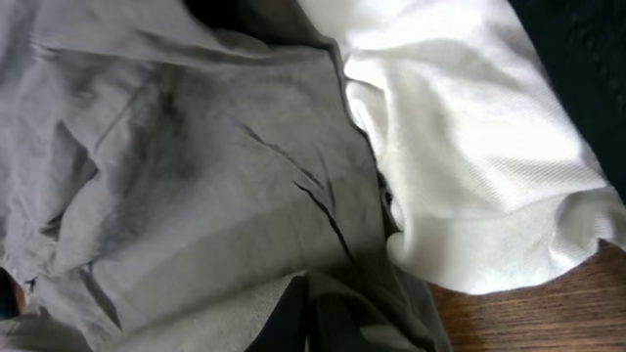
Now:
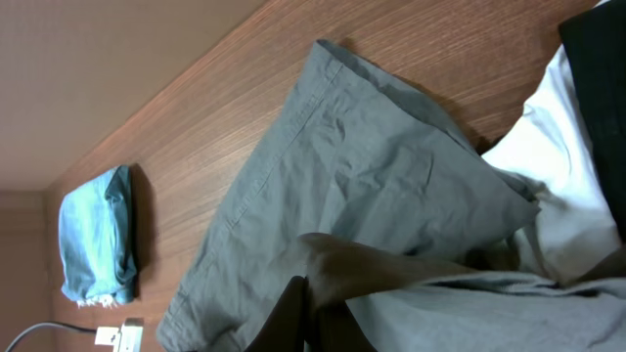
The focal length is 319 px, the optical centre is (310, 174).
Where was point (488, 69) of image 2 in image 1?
out of view
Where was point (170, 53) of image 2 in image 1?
out of view
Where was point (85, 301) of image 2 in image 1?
out of view
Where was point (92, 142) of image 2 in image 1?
out of view
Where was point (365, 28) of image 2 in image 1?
out of view
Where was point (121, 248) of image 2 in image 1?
out of view
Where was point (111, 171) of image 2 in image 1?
out of view
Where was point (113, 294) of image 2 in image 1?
out of view
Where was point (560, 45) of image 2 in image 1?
out of view
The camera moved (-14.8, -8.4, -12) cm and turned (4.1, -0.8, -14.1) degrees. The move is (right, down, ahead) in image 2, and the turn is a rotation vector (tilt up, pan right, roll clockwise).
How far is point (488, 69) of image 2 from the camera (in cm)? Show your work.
Match in image 1: out of view, so can't triangulate
Estimated depth ≈ 26.1 cm
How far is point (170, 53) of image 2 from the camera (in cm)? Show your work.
Match in image 1: out of view, so can't triangulate
Estimated depth ≈ 44.8 cm
